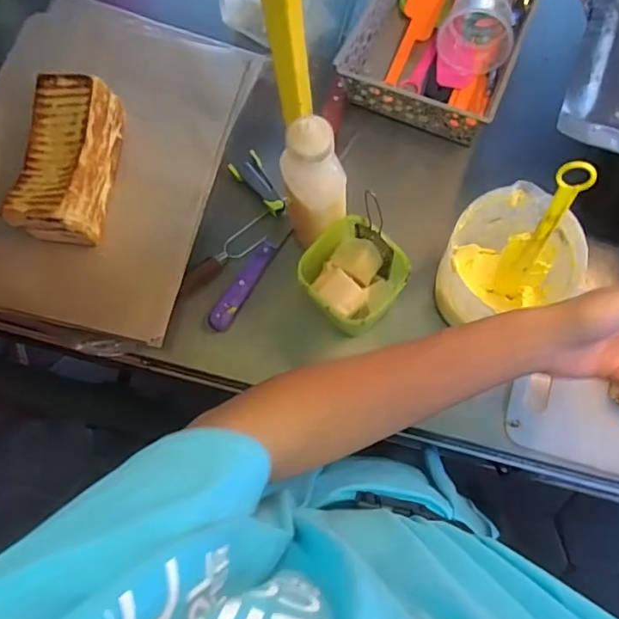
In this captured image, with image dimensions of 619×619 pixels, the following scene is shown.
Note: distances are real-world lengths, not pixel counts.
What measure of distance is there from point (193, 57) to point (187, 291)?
29.8 cm

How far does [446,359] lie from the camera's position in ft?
1.27

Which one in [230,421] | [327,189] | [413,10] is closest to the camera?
[230,421]

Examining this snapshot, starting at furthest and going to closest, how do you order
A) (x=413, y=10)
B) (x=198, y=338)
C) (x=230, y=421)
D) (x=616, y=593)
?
1. (x=616, y=593)
2. (x=413, y=10)
3. (x=198, y=338)
4. (x=230, y=421)

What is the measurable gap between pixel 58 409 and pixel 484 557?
1322mm

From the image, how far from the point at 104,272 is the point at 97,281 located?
0.043ft

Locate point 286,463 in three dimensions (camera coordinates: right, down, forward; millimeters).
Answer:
(-15, 106, 361)

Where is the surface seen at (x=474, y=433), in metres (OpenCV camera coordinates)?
(0.199, 0.149, 0.618)

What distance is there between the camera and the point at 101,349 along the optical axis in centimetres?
61.1

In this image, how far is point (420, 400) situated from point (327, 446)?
7.7cm

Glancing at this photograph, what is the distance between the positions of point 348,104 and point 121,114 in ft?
0.91

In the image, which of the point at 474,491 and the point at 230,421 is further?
the point at 474,491

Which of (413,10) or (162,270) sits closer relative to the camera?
(162,270)

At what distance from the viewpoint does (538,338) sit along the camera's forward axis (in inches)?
15.14

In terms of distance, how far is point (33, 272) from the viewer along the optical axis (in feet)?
2.06

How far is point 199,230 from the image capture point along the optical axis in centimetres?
63.7

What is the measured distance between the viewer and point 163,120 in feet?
2.18

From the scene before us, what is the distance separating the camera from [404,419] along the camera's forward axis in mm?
382

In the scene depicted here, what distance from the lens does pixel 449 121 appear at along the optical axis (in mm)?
639

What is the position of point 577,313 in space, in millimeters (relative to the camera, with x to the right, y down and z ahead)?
(200, 3, 382)

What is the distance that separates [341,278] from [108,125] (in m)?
0.33

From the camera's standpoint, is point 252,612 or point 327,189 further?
point 327,189

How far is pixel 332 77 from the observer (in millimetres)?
680
